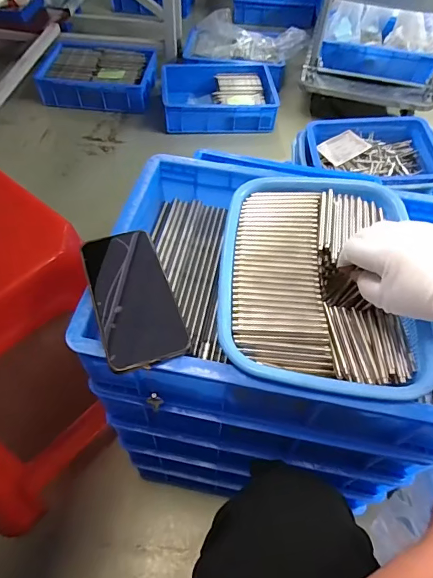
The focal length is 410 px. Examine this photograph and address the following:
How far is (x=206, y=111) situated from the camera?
4.602 feet

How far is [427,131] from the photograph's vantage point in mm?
1000

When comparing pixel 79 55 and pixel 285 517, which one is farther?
pixel 79 55

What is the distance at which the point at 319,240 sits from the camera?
0.48 meters

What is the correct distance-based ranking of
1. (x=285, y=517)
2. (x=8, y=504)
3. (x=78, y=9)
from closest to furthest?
1. (x=285, y=517)
2. (x=8, y=504)
3. (x=78, y=9)

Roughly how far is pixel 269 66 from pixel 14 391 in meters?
1.42

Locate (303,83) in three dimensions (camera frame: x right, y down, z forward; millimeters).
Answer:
(305, -716, 1434)

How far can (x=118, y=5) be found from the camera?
198.0 cm

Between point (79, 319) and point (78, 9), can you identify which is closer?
point (79, 319)

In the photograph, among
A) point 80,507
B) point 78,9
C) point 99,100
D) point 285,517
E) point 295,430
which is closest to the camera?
point 285,517

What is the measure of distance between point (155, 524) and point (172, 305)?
0.54m

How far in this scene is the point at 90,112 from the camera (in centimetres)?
153.1

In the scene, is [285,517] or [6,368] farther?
[6,368]

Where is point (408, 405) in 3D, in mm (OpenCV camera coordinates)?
(168, 102, 360)

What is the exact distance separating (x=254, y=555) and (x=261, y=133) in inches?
53.92

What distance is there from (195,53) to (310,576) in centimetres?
174.9

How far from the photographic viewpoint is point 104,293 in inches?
16.11

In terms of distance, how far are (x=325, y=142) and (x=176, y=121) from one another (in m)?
0.60

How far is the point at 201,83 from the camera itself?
1.55m

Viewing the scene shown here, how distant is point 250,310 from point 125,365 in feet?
0.44

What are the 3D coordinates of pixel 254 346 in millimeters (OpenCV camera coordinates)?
(36, 55, 397)

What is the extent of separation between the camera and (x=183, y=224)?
56.4 centimetres

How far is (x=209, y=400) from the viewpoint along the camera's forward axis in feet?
1.45
